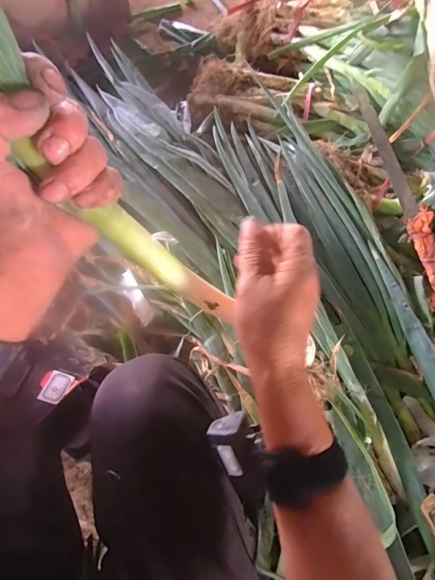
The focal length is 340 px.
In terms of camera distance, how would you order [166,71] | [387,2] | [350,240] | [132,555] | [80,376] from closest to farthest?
[80,376] < [132,555] < [350,240] < [387,2] < [166,71]

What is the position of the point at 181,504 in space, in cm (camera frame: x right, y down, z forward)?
(-3.1, 18.5, 29.1)

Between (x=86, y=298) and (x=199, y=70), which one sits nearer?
(x=86, y=298)

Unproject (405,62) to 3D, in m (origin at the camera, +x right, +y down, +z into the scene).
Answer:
(0.392, -0.471, 0.716)

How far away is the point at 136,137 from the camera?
709 millimetres

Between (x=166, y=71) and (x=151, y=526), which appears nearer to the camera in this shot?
(x=151, y=526)

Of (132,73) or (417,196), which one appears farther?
(132,73)

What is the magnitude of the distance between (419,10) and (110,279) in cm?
83.1

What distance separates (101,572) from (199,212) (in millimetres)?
541

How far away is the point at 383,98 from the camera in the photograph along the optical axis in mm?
752

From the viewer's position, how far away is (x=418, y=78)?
0.69 m

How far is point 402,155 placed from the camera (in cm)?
74.4

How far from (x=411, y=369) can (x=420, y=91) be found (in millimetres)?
557

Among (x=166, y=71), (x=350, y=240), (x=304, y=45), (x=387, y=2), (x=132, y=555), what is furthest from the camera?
(x=166, y=71)

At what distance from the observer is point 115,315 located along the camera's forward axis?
737 millimetres

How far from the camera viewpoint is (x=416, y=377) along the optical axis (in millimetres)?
616

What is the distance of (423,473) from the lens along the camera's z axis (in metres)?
0.60

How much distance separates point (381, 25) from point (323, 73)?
162 millimetres

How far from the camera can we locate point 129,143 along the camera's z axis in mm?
710

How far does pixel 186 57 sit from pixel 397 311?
934mm

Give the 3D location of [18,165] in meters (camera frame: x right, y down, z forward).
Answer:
(-0.108, -0.067, 0.194)

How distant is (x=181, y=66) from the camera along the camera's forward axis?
1043 mm

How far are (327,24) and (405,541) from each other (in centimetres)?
111.8
